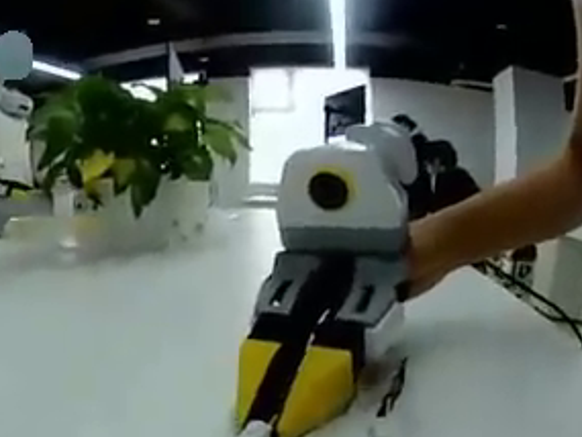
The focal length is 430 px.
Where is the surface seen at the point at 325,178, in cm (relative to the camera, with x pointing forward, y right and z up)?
(24.5, 2.0, 2.3)

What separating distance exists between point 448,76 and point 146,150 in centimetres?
562.4

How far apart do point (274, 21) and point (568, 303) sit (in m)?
4.208

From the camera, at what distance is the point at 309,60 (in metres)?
5.613

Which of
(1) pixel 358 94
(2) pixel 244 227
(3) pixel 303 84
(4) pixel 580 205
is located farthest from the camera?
(3) pixel 303 84

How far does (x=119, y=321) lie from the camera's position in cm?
32.4

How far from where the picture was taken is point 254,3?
437.9 cm

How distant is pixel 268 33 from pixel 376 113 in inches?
67.11

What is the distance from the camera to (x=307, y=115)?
18.586ft

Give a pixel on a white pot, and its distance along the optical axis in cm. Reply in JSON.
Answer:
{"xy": [184, 203], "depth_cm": 69.0}

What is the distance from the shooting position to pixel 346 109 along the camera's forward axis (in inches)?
120.35

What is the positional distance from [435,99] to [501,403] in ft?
19.134

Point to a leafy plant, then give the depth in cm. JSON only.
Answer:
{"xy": [121, 131], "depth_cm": 62.9}

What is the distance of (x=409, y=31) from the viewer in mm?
4603

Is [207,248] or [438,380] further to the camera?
[207,248]

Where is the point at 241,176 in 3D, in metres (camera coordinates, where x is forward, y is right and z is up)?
(5.791, -0.643, 0.573)

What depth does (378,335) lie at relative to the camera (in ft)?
0.679

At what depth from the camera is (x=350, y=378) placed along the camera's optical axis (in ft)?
0.615

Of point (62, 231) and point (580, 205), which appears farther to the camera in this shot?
point (62, 231)
